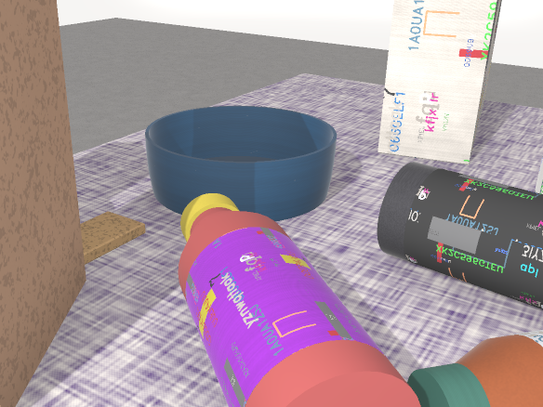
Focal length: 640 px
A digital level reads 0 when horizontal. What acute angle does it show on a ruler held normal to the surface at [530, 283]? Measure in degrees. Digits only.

12

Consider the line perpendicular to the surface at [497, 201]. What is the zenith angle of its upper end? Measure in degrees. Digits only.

25

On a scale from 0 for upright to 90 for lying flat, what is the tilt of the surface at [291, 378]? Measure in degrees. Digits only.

56

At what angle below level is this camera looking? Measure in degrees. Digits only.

24

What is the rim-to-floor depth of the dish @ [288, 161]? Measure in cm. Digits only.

3.7

